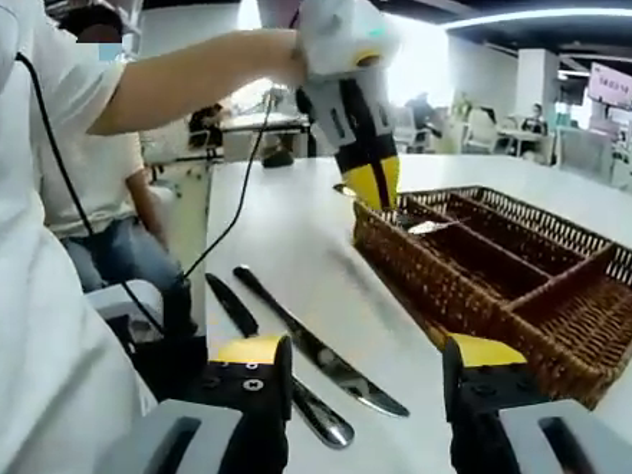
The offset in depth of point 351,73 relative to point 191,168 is -3.4 m.
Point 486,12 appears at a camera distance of 2.9 m.
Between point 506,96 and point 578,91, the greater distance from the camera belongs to point 506,96.
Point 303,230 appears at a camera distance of 0.4 m.
